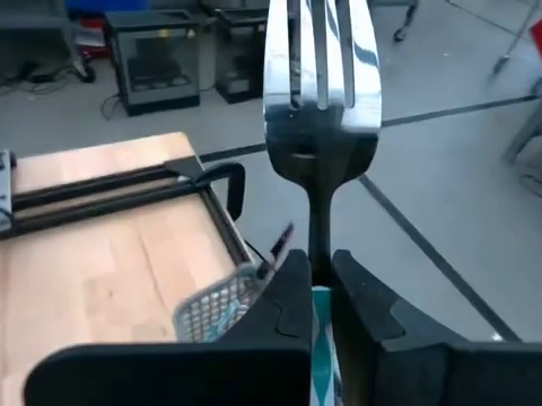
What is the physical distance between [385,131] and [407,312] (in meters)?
2.534

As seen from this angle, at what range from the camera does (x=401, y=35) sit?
3572mm

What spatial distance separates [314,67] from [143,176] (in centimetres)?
59.0

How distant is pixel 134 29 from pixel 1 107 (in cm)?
91.0

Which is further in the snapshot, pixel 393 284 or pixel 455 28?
pixel 455 28

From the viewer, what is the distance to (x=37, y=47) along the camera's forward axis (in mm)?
2394

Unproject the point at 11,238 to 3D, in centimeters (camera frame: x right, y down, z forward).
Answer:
(-38.3, 5.3, 54.3)

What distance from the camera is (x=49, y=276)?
1.661 ft

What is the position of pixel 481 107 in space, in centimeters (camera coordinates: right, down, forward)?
(167.2, -75.8, 284.3)

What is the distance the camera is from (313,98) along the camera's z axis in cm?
9.7

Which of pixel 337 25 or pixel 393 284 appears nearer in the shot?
pixel 337 25

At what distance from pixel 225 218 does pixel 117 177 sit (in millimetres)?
201

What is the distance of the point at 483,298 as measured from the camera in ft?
5.125

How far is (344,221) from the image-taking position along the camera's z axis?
1.813 m

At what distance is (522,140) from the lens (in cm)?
226.5

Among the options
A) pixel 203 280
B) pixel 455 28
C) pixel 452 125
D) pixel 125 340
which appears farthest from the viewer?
pixel 455 28

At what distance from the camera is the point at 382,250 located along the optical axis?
169.9cm

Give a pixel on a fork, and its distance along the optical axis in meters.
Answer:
(317, 84), 0.097 meters
